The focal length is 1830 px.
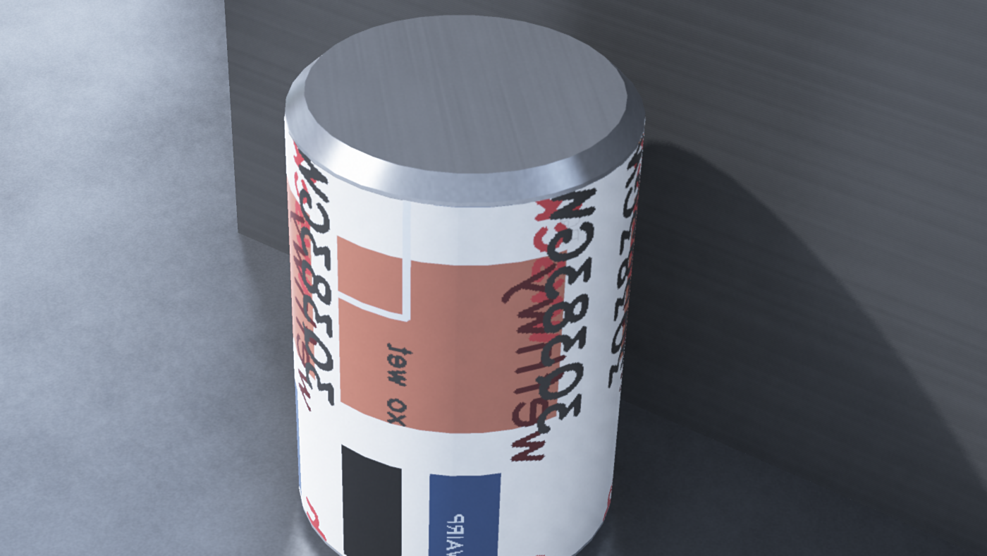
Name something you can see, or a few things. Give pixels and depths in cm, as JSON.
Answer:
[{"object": "can", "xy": [460, 286], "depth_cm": 35.6}]

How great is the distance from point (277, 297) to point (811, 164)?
16.5cm

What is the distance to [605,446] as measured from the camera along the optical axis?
0.41m

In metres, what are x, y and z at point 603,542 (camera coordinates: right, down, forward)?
(0.025, 0.061, 0.424)

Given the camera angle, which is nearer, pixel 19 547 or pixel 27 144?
pixel 19 547

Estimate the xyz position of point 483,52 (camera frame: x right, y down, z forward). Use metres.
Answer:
(-0.002, -0.048, 0.386)

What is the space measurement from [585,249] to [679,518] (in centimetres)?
9.6

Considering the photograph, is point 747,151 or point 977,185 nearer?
point 977,185

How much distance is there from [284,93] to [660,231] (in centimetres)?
11.5

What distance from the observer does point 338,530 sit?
0.41m

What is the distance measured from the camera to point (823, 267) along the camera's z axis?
1.349 feet

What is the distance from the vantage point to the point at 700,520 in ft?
1.42

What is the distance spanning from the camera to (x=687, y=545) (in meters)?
0.42

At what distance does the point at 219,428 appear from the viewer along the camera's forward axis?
453 millimetres

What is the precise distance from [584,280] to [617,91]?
1.57 inches

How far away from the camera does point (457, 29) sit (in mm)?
394

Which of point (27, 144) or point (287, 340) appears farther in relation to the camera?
point (27, 144)

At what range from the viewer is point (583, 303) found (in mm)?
371
